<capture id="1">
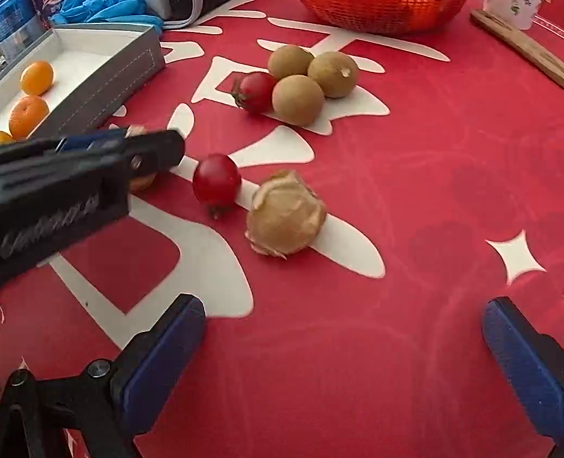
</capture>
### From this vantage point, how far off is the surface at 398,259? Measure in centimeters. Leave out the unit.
12.0

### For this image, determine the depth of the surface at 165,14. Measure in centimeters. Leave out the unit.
26.7

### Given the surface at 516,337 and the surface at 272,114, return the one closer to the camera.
surface at 516,337

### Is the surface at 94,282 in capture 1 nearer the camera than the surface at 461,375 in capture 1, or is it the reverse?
surface at 461,375 in capture 1

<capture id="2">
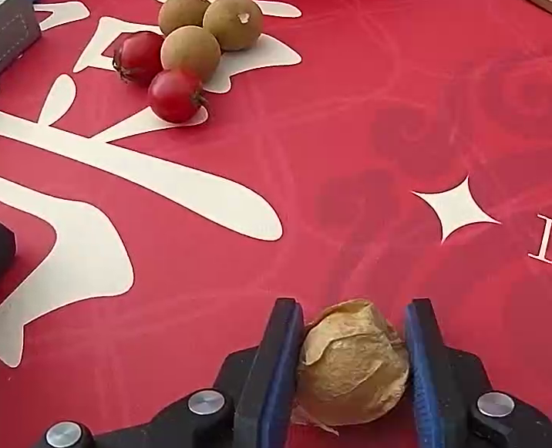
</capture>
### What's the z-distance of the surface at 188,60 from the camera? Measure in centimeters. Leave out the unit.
18.4

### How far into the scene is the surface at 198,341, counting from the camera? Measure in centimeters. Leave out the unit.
13.2

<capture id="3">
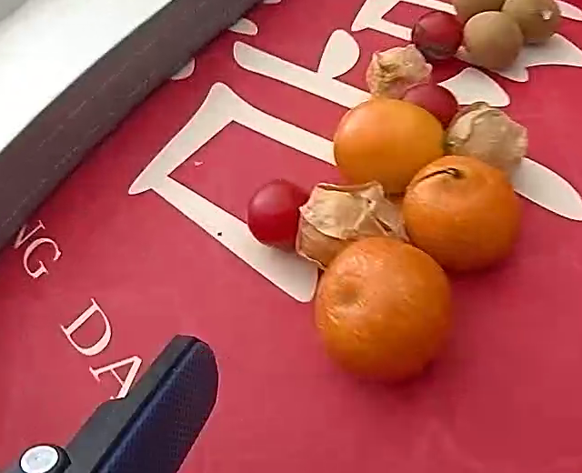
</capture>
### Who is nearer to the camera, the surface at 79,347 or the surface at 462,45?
surface at 79,347

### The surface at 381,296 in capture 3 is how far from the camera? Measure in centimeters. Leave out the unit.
13.4

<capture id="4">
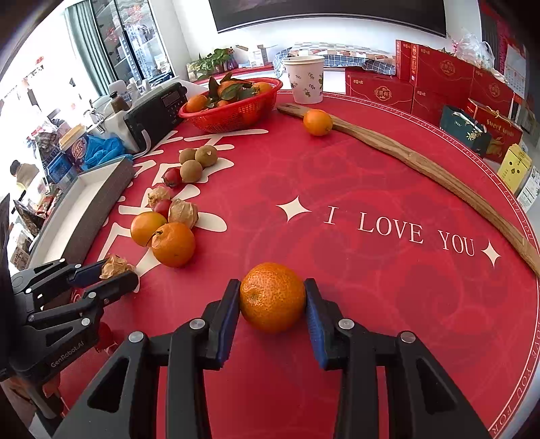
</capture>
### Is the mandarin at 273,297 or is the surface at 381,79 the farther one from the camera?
surface at 381,79

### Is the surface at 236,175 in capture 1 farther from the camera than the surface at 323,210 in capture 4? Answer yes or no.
no

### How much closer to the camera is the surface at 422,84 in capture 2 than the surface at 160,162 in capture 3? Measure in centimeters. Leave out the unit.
4.6

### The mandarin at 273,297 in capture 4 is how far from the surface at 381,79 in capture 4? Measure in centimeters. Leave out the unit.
132.4

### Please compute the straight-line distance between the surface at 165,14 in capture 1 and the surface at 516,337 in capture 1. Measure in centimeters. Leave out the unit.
35.8

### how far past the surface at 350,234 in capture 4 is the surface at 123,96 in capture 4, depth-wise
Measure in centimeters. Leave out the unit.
10.5

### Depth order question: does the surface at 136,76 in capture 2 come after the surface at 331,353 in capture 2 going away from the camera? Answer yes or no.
yes

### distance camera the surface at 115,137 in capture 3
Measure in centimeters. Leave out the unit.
24.6

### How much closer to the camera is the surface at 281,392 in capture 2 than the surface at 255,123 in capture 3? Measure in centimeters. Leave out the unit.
14.4

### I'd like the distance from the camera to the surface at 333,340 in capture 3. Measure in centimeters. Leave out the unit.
14.1

